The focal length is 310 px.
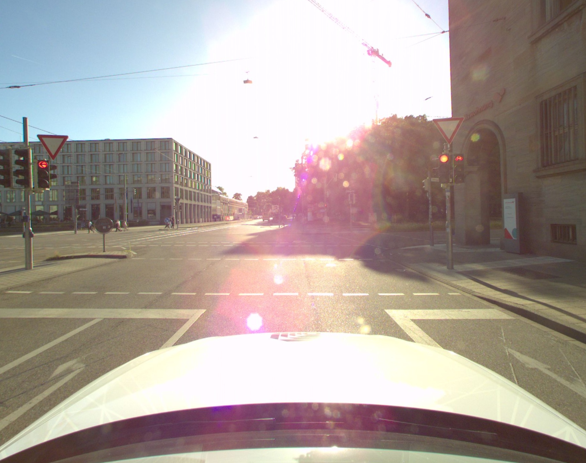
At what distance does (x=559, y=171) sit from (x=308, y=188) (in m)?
40.4

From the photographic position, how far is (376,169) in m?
41.1

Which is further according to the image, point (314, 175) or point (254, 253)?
point (314, 175)

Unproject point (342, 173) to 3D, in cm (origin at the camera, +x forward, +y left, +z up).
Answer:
(4330, -695, 811)

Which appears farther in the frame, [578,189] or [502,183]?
[502,183]

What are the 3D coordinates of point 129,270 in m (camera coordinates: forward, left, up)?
(9.17, 4.83, -1.12)

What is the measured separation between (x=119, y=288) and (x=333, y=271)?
5.31 m

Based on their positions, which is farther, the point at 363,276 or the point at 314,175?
the point at 314,175

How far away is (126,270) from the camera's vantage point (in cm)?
915

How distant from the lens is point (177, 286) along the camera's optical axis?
700cm

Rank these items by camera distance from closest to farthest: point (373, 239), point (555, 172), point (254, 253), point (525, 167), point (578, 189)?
point (578, 189), point (555, 172), point (525, 167), point (254, 253), point (373, 239)

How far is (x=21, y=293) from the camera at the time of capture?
642 centimetres

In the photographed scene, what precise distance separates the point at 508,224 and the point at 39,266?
15140 millimetres

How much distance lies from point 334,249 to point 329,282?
23.9 feet

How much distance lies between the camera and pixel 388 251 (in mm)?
13553

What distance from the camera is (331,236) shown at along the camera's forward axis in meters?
21.8

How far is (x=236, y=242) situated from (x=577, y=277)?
15214 millimetres

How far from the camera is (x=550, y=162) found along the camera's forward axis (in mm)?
9019

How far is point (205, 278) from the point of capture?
7.91m

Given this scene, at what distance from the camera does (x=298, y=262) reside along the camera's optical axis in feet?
34.1

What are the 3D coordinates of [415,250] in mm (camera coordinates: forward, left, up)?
(12994, -5112, -755)

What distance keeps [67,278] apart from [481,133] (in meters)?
15.3

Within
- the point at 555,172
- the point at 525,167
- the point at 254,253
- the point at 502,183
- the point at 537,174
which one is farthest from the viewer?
the point at 254,253
